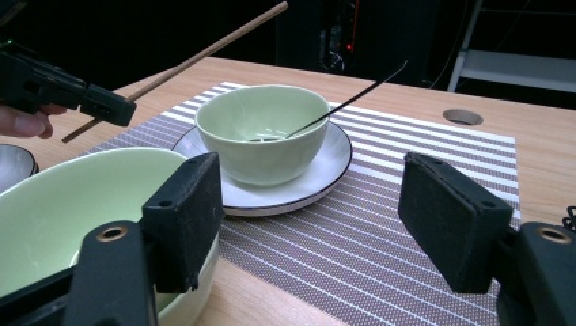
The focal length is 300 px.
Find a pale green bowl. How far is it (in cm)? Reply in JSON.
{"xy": [265, 112], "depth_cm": 32.2}
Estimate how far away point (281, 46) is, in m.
1.51
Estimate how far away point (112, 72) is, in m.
1.06
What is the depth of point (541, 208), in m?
0.25
